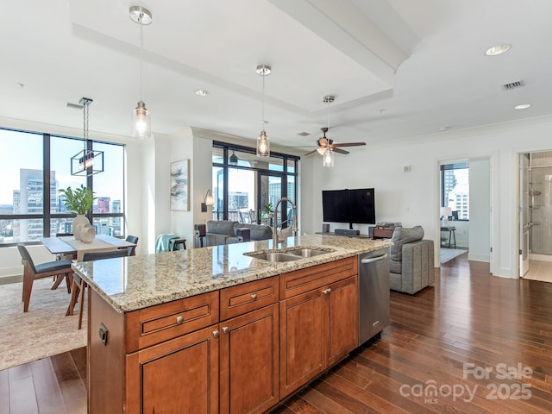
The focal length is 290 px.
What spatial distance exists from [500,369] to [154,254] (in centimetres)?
284

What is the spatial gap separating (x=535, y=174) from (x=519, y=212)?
2163mm

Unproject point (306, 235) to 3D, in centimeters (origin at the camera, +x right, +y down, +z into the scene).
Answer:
(36, 34, 338)

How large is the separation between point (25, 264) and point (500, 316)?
19.0 feet

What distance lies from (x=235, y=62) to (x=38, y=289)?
14.8 feet

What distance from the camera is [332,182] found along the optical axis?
798 centimetres

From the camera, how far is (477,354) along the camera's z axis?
2.49 m

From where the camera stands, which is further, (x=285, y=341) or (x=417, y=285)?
(x=417, y=285)

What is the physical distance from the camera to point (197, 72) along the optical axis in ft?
10.6

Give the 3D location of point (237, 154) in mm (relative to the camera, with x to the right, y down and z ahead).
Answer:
(-912, -1240, 6836)

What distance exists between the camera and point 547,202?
6273mm

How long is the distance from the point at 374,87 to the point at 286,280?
233cm

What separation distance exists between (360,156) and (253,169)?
2772 millimetres

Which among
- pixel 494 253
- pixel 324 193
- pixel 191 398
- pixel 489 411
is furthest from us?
pixel 324 193

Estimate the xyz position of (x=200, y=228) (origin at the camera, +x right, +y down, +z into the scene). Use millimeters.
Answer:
(-1430, 400, 5449)

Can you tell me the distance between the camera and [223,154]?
6.48m

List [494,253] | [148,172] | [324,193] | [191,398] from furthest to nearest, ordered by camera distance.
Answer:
[324,193], [148,172], [494,253], [191,398]

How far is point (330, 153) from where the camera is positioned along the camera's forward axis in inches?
154

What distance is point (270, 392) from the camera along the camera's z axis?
1.72 meters

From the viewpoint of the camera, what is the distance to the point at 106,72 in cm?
317

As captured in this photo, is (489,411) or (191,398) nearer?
(191,398)

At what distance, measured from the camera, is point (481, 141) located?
5438 millimetres
